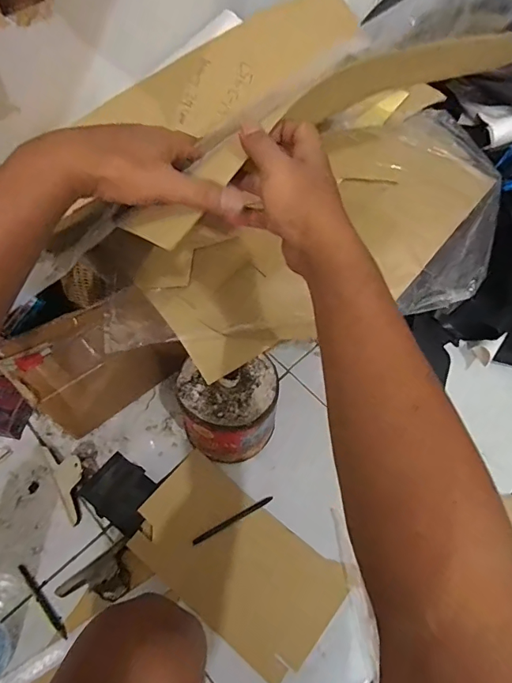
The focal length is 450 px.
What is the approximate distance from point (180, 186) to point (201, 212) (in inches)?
0.97

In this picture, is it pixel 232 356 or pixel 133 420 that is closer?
pixel 232 356

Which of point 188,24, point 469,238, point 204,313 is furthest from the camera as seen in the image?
point 188,24

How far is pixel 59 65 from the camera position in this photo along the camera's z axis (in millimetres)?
647

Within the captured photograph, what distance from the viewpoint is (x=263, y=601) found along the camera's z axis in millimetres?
638

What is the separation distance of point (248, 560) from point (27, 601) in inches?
12.58

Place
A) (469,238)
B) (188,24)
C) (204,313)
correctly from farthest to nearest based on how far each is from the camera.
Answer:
(188,24) → (469,238) → (204,313)

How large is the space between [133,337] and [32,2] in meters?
0.44

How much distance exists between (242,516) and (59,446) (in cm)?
33.0

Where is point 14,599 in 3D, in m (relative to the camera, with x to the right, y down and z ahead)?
(-0.346, 0.370, 0.639)

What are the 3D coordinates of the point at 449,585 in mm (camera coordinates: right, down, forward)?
(85, 106, 194)

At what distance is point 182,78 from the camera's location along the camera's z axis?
70.9cm

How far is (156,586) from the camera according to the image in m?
0.65

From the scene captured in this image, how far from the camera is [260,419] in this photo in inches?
24.71

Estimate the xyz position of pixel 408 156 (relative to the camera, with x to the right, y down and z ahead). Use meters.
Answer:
(0.226, -0.272, 0.657)

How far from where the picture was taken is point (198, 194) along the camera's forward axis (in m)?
0.34

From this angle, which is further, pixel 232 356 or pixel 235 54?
pixel 235 54

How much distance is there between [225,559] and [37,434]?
1.242ft

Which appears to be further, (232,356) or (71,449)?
(71,449)

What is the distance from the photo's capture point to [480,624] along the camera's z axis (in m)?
0.18

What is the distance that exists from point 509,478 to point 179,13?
0.93m

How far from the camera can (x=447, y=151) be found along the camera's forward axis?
0.67 metres

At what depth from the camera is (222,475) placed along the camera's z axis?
2.287 feet
